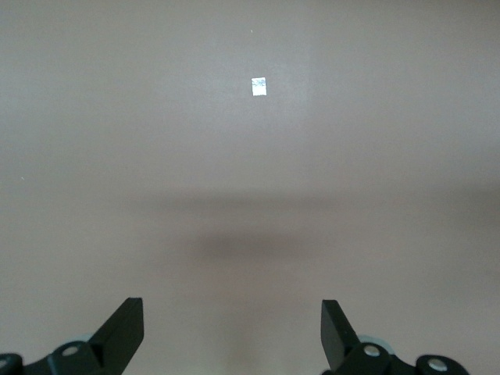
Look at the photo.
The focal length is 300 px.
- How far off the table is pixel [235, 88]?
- 0.0 centimetres
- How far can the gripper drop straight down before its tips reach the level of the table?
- 41.3 centimetres
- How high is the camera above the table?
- 56.3 centimetres
